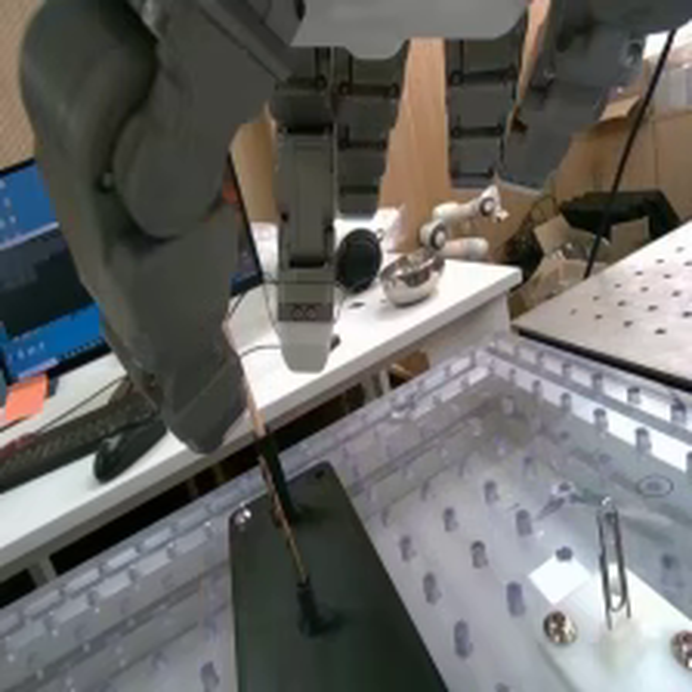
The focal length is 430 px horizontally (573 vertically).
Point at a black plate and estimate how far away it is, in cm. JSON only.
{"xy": [332, 594], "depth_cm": 18.6}
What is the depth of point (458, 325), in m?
0.699
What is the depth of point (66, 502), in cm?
56.6
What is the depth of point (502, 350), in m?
0.342
